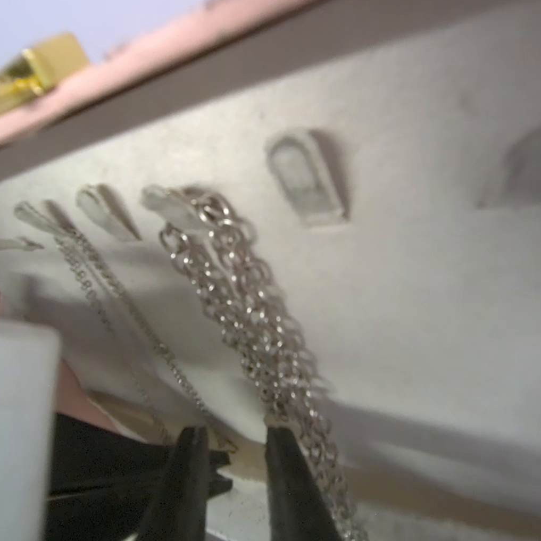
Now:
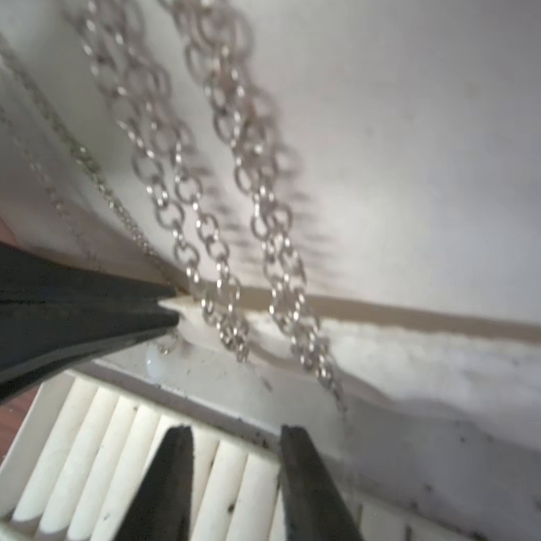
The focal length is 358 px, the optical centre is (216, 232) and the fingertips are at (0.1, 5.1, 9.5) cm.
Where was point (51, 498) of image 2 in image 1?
out of view
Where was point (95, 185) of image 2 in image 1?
[169, 366]
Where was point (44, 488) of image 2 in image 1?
out of view
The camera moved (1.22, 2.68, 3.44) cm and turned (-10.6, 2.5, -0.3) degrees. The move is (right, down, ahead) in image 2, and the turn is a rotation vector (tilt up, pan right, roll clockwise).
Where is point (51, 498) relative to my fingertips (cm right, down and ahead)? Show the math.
In image 1: out of view, so can't triangulate
Depth by eye: about 15.2 cm
Right of the camera: about -7.1 cm
Down from the camera: about 10.6 cm
Offset = (right, down, depth) - fingertips = (-7.1, 10.6, 15.2) - (0.1, 5.1, 9.5) = (-7.2, 5.5, 5.7) cm
Would closing now pinch that exact spot? no
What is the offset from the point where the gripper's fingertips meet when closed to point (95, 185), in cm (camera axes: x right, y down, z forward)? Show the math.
In image 1: (169, 366)
Lens distortion: small, but non-square pixels can throw off triangulation
Depth by eye: about 10.7 cm
Right of the camera = (x - centre x) * depth / focal length = (95 - 216) * 10.7 / 358 = -3.6 cm
Down from the camera = (y - centre y) * depth / focal length = (185 - 232) * 10.7 / 358 = -1.4 cm
Offset = (right, down, depth) - fingertips = (-3.6, -1.4, 10.7) - (0.1, 5.1, 9.5) = (-3.7, -6.5, 1.2) cm
Would closing now pinch that exact spot? no
